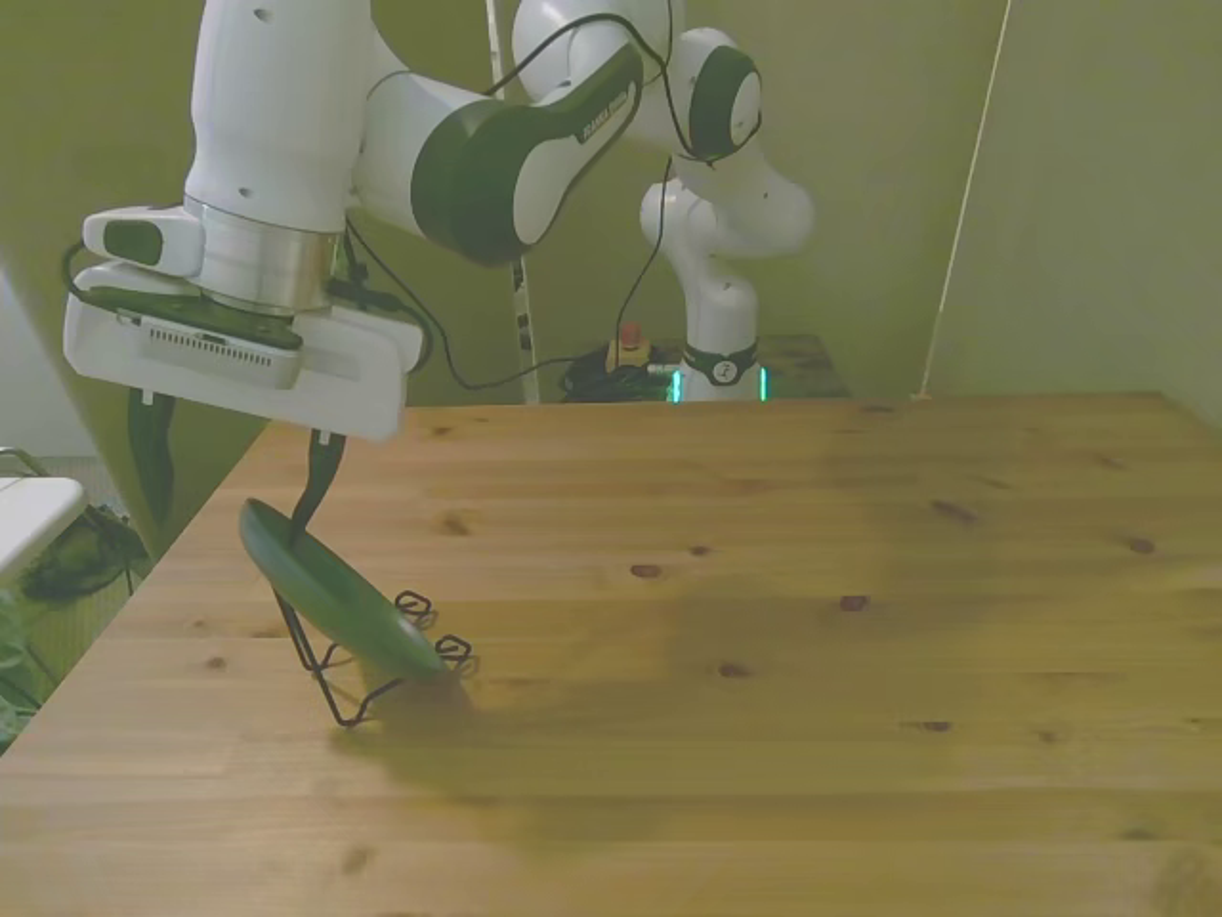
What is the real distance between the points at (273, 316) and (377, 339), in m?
0.06
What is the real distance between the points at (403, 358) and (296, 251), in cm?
8.9
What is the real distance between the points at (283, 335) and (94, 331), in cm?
10.7
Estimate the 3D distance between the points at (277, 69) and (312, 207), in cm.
6.9
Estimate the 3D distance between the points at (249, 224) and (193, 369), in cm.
10.8
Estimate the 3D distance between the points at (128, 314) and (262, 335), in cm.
7.5
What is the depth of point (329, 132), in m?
0.40
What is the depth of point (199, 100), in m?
0.39
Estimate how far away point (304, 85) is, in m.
0.38
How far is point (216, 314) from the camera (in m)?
0.43
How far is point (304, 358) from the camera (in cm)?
46.3
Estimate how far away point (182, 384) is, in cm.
45.9
